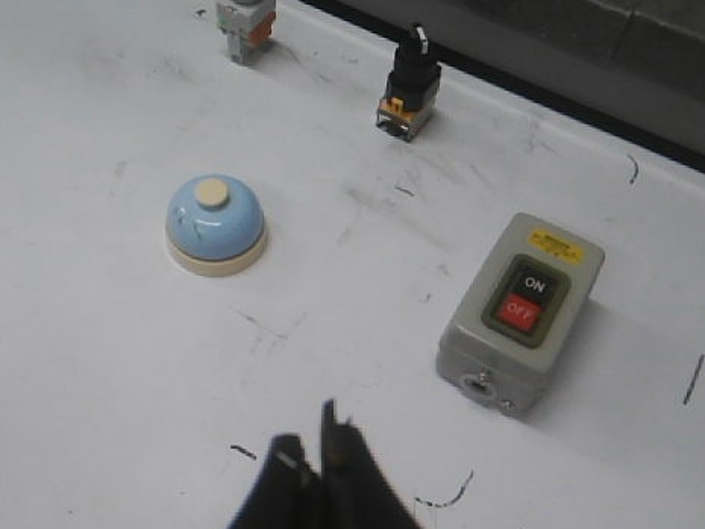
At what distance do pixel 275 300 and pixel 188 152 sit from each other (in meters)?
0.134

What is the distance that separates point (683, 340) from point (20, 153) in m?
0.433

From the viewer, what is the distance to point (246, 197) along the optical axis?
0.442 meters

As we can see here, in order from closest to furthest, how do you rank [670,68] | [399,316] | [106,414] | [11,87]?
[106,414], [399,316], [670,68], [11,87]

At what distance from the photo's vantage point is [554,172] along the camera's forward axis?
0.526 metres

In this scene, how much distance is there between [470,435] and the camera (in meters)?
0.404

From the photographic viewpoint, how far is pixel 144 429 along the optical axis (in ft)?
1.265

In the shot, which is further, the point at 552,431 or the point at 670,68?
the point at 670,68

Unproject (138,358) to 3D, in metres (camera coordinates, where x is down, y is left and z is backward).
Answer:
(0.052, 0.119, -0.410)

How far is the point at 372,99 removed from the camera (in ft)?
1.813

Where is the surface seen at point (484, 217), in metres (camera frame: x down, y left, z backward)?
(-0.031, -0.086, -0.497)

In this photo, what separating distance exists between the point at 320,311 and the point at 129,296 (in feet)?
0.371

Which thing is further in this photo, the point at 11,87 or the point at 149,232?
the point at 11,87

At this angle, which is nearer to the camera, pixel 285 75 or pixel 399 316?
pixel 399 316

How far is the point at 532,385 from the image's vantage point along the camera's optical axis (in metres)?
0.384

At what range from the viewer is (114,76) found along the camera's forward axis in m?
0.541

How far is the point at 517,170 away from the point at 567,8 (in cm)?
10.6

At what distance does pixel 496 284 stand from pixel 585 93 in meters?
0.218

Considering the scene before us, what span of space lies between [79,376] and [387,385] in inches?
6.67

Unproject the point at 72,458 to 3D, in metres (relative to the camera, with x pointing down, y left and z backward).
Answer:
(0.099, 0.143, -0.372)

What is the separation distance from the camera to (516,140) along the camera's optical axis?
541 millimetres

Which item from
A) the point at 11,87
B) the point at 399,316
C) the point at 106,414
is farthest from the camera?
the point at 11,87

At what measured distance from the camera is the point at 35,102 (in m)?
0.518
